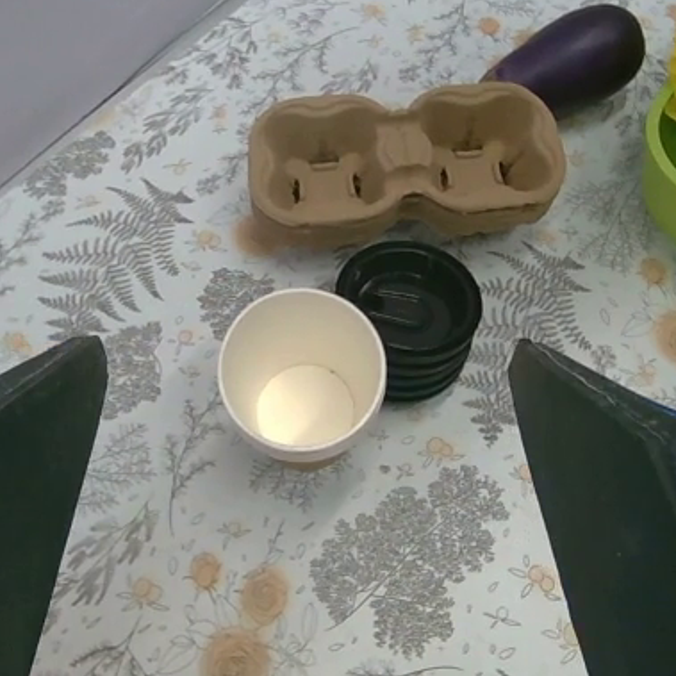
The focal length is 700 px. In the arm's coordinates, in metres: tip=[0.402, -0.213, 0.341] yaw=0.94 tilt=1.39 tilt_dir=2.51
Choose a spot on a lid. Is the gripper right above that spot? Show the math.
Lid: pixel (418, 293)
Going straight down, the gripper lands at: (317, 556)
Gap right in the image ≈ 0.065 m
Gap up in the image ≈ 0.152 m
Image right, in the arm's axes = (cos(yaw), sin(yaw)) = (cos(0.94), sin(0.94)) = (0.590, 0.808)
Image up, in the arm's axes = (-sin(yaw), cos(yaw)) = (-0.808, 0.590)
Move = gap right × image right + gap up × image up = 0.065 × (0.590, 0.808) + 0.152 × (-0.808, 0.590) = (-0.084, 0.142) m
Target = tip + move = (0.402, -0.213) + (-0.084, 0.142) = (0.318, -0.071) m
Length of the move = √((-0.084)² + 0.142²) = 0.165 m
Lined up (within 0.02 m)? 0.165 ≥ 0.02, so no
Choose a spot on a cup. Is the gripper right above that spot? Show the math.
Cup: pixel (302, 364)
Going straight down, the gripper lands at: (317, 556)
Gap right in the image ≈ -0.009 m
Gap up in the image ≈ 0.110 m
Image right, in the arm's axes = (cos(yaw), sin(yaw)) = (cos(0.94), sin(0.94)) = (0.590, 0.808)
Image up, in the arm's axes = (-sin(yaw), cos(yaw)) = (-0.808, 0.590)
Move = gap right × image right + gap up × image up = -0.009 × (0.590, 0.808) + 0.110 × (-0.808, 0.590) = (-0.094, 0.058) m
Target = tip + move = (0.402, -0.213) + (-0.094, 0.058) = (0.308, -0.155) m
Length of the move = √((-0.094)² + 0.058²) = 0.110 m
Lined up (within 0.02 m)? 0.110 ≥ 0.02, so no
